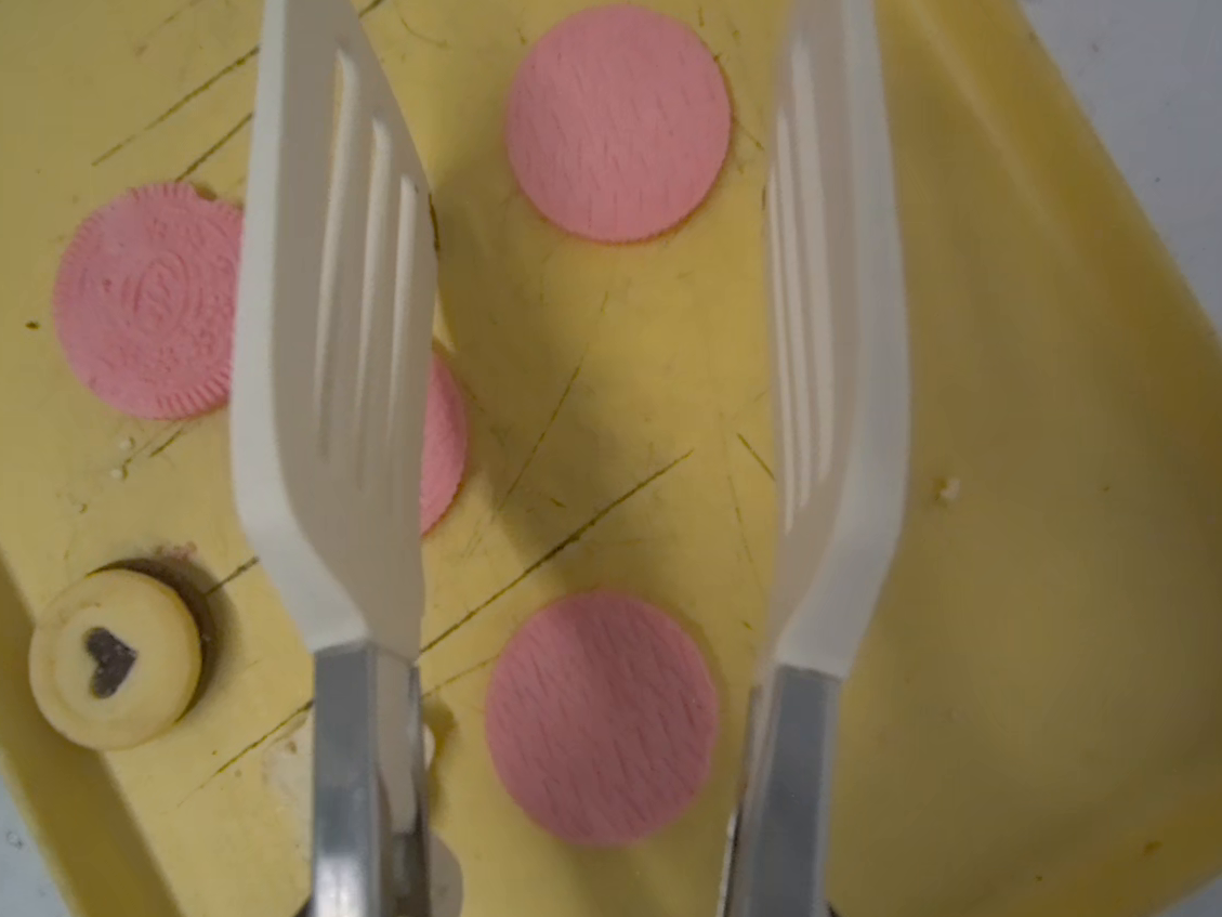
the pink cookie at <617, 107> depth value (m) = 0.14
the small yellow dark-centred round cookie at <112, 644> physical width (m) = 0.03
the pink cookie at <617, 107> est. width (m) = 0.04
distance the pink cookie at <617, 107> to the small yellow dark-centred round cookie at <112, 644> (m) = 0.13
